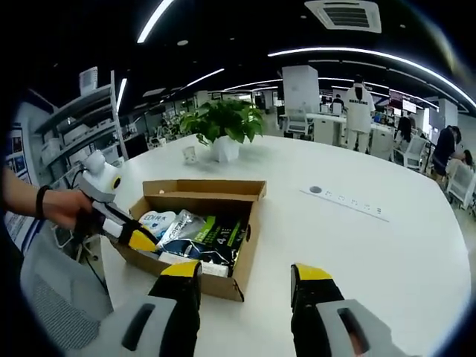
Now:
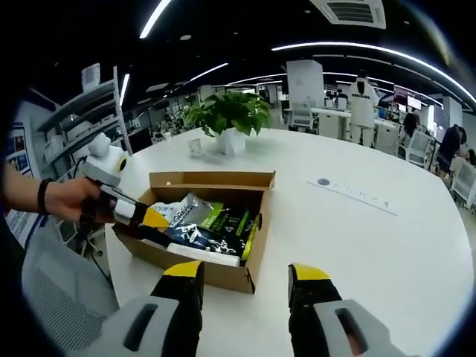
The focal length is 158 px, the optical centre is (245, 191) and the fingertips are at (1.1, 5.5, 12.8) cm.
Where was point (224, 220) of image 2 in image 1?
[217, 232]
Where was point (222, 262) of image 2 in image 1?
[214, 271]
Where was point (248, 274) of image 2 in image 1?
[235, 283]
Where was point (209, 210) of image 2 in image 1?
[202, 224]
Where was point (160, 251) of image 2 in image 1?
[152, 260]
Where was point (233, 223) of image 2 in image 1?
[224, 235]
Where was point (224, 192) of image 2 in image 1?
[215, 202]
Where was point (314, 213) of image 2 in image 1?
[305, 221]
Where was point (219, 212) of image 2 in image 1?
[212, 225]
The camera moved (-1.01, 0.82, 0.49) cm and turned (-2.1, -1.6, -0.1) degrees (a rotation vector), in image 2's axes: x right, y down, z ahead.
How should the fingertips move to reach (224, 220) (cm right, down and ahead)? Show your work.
Match in image 1: (217, 232)
Lens distortion: small
Corrected for the turn = (217, 232) rotated by (2.1, 1.6, 0.1) degrees = (222, 226)
Parallax in y = 226 - 220 = 6 px, too small to triangulate
Depth ≈ 27.5 cm
Right of the camera ≈ -3.8 cm
Down from the camera ≈ 5.0 cm
From the fingertips = (right, down, depth) - fingertips = (-3.8, 5.0, 27.5) - (1.1, 5.5, 12.8) = (-4.9, -0.5, 14.7) cm
Is that point where the fingertips would close? no
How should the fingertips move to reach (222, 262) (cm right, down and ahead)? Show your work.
Match in image 1: (214, 271)
Lens distortion: too large to triangulate
Depth ≈ 18.9 cm
Right of the camera ≈ -3.0 cm
Down from the camera ≈ 9.2 cm
From the fingertips = (right, down, depth) - fingertips = (-3.0, 9.2, 18.9) - (1.1, 5.5, 12.8) = (-4.1, 3.7, 6.1) cm
Is that point where the fingertips would close? no
